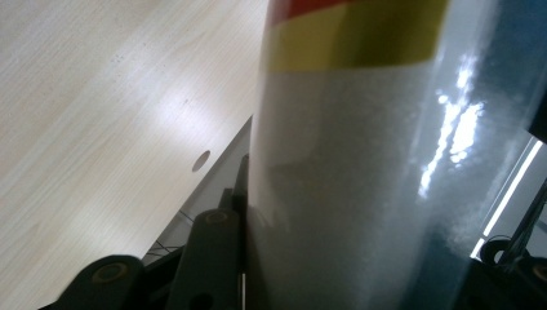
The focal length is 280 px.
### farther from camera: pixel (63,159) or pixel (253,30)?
pixel (253,30)

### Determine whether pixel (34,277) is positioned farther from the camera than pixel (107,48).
yes

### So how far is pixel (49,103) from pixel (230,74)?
approx. 9.9 in

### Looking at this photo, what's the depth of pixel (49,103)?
approx. 7.3 in

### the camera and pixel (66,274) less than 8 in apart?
no

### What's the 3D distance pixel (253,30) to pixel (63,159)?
approx. 11.0 in

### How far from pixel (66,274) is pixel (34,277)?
approx. 2.2 in

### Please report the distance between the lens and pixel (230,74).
approx. 16.0 in

